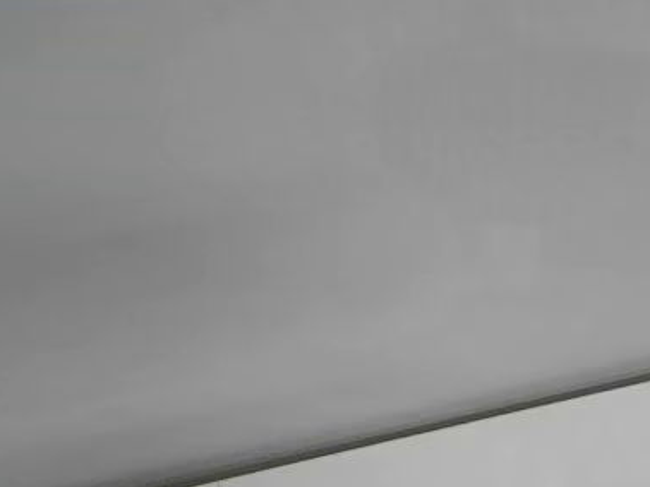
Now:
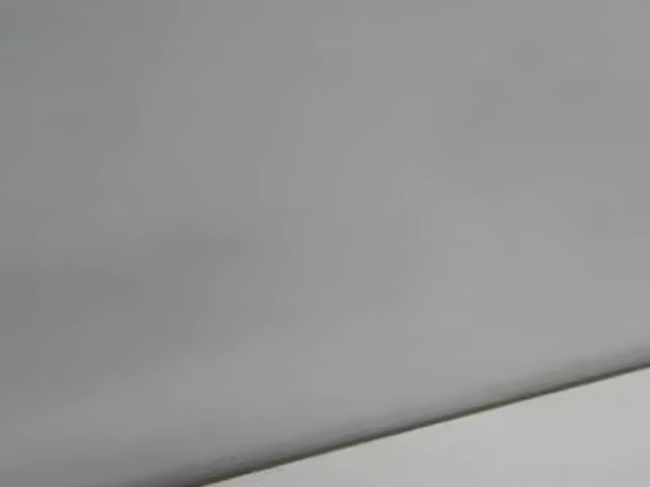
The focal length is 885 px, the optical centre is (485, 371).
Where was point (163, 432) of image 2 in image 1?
[106, 435]
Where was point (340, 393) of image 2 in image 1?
[310, 398]
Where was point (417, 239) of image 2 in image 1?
[405, 231]
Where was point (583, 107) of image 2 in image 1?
[607, 87]
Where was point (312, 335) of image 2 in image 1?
[281, 334]
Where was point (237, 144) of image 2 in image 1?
[195, 110]
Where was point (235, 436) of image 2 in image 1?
[190, 441]
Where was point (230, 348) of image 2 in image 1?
[185, 346]
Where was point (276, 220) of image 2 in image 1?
[242, 202]
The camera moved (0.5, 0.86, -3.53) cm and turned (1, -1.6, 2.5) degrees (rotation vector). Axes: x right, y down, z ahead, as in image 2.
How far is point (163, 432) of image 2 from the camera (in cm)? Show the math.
Same point in image 1: (106, 435)
Lens distortion: small
Without the rotation = (106, 435) rotated by (-1, 1.6, -2.5) degrees = (138, 466)
Shift in y = 466 - 432 = 34 px
Pixels from centre = 466 - 371 = 95 px
Depth = (focal length * move down - pixels from centre * move ahead) / shift = (885 * 0.86 - 95 * (-3.53)) / 34 = (761.1 - (-335.35)) / 34 = 1096.45 / 34 = 32.2 cm
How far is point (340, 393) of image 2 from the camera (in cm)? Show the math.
Same point in image 1: (310, 398)
Lens distortion: small
Without the rotation = (310, 398) rotated by (-1, 1.6, -2.5) degrees = (337, 420)
Shift in y = 420 - 393 = 27 px
Pixels from centre = 420 - 371 = 49 px
Depth = (focal length * move down - pixels from centre * move ahead) / shift = (885 * 0.86 - 49 * (-3.53)) / 27 = (761.1 - (-172.97)) / 27 = 934.07 / 27 = 34.6 cm
